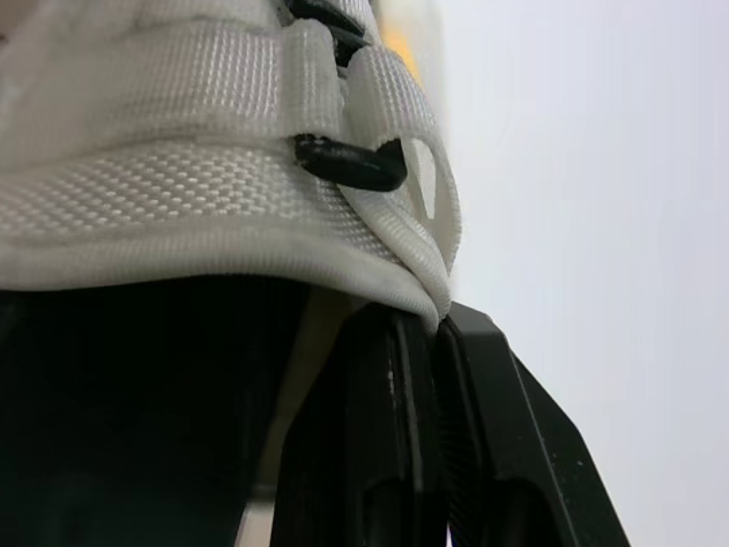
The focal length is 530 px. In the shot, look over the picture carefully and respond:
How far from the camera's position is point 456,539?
0.064m

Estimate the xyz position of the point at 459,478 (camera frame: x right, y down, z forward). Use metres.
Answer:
(0.011, 0.024, 0.063)

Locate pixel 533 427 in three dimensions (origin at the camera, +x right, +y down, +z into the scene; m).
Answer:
(0.020, 0.018, 0.063)

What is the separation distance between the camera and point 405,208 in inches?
3.08

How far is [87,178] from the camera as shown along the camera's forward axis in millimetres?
69

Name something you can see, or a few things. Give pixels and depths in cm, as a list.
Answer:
- straps (240, 169): 6.8 cm

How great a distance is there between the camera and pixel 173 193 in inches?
2.59

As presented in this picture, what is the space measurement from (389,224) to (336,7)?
4.6cm

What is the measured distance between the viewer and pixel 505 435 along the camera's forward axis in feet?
0.202

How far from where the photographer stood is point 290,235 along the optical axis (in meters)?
0.065

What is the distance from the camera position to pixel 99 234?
0.064 meters

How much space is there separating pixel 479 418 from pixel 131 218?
4.9cm

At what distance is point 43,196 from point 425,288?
0.053 meters

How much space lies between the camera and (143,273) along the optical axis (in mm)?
63
